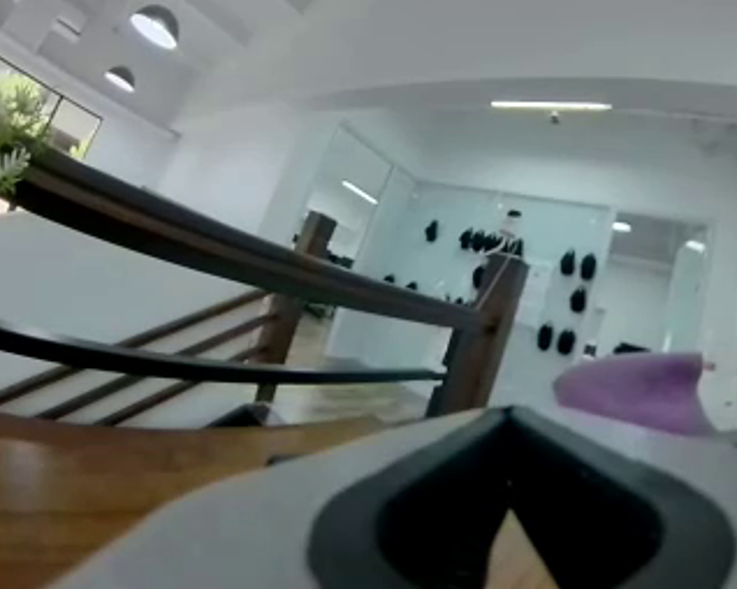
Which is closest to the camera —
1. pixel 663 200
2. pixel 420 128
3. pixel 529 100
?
pixel 529 100

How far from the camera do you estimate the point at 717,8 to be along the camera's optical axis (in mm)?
731

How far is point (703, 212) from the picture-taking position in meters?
2.097

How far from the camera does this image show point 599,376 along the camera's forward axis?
8.34 inches

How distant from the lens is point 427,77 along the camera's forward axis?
183.7 centimetres

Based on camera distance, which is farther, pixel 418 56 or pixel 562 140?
pixel 562 140

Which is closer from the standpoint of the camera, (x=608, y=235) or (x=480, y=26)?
(x=480, y=26)

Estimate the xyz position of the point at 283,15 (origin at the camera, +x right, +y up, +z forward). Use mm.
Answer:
(-1348, 3468, 3870)

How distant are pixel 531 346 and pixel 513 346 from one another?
0.189m

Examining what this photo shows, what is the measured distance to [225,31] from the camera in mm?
4341

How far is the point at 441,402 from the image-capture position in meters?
1.224

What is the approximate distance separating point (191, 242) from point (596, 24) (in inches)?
76.18

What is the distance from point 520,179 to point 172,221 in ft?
11.874

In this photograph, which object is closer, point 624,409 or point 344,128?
point 624,409

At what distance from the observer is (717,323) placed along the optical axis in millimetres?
1934

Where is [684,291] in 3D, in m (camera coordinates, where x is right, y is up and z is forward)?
(3.268, -0.078, 2.707)

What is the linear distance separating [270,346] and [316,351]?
1967 mm

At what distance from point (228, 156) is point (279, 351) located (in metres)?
2.844

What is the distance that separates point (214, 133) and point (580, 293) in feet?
16.779

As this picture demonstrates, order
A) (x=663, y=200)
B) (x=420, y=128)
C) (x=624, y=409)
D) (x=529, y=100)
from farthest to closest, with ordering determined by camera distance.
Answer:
1. (x=420, y=128)
2. (x=663, y=200)
3. (x=529, y=100)
4. (x=624, y=409)

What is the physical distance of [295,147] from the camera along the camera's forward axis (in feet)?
10.676

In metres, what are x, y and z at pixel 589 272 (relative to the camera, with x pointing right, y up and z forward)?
(2.062, 0.165, 2.856)

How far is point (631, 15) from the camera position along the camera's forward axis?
1035 millimetres
